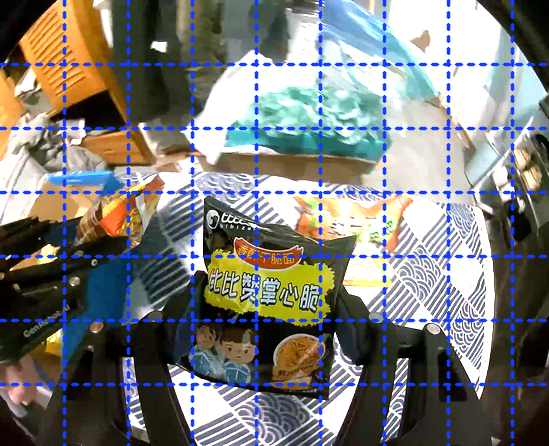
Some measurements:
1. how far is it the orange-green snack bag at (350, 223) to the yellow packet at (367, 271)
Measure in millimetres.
68
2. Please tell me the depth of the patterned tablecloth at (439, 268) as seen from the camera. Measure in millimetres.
249
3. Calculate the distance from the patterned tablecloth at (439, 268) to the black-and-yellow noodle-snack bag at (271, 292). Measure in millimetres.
324
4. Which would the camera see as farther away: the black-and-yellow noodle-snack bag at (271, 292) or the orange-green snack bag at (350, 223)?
orange-green snack bag
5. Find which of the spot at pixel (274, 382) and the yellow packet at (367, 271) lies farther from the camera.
yellow packet at (367, 271)
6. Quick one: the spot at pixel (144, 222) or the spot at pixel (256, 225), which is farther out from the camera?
spot at pixel (144, 222)
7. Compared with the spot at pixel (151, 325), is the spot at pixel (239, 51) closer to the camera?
No
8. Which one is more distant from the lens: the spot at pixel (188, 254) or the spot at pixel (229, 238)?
spot at pixel (188, 254)
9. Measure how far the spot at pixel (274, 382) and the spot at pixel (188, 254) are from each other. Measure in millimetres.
215
